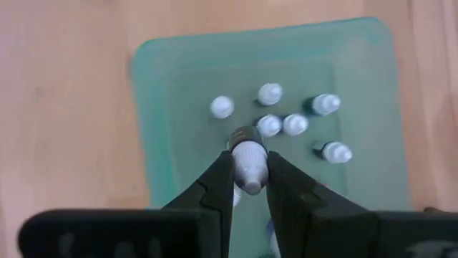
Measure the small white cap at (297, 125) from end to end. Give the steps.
Physical size: about 2.0 cm
Edges: (283, 125), (308, 125)
Size in the image = 308 - 283 = 25 px
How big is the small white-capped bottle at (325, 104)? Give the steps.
Physical size: about 2.4 cm
Edges: (311, 104), (339, 104)
Size in the image = 339 - 311 = 28 px
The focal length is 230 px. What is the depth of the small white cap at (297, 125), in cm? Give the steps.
Distance from the camera = focal length * physical size / size in the image = 230 * 2.0 / 25 = 18.4 cm
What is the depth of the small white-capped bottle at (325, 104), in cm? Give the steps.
Distance from the camera = focal length * physical size / size in the image = 230 * 2.4 / 28 = 19.7 cm
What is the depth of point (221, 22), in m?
0.226
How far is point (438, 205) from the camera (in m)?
0.234
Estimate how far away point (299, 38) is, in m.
0.228
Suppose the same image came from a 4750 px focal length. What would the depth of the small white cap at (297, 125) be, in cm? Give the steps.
Distance from the camera = focal length * physical size / size in the image = 4750 * 2.0 / 25 = 380.0 cm
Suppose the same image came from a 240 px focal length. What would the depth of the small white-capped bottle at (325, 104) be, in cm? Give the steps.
Distance from the camera = focal length * physical size / size in the image = 240 * 2.4 / 28 = 20.6 cm
